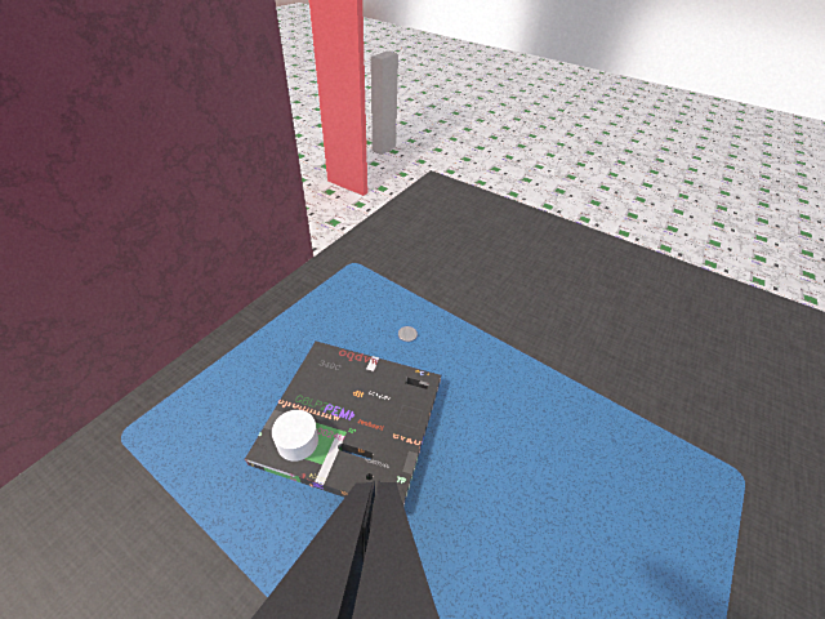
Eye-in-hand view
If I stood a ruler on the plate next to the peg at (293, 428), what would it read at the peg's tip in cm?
~2.2 cm
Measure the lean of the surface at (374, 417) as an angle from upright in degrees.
~90 deg
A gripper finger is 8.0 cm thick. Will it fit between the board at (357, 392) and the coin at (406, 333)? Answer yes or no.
no
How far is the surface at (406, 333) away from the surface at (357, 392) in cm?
~9.3 cm
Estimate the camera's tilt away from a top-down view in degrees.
~44 deg
